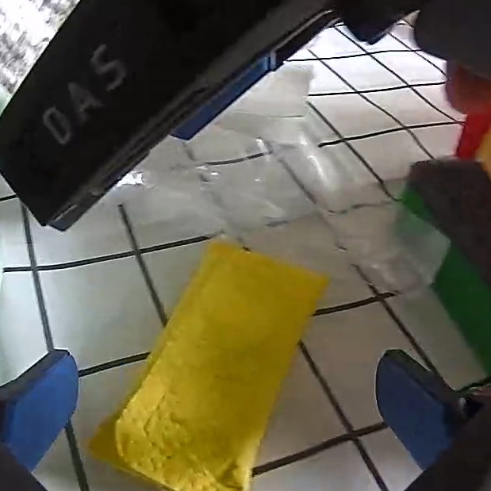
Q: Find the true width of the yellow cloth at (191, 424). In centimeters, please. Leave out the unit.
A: 3.7
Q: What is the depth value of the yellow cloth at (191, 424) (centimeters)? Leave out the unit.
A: 14.7
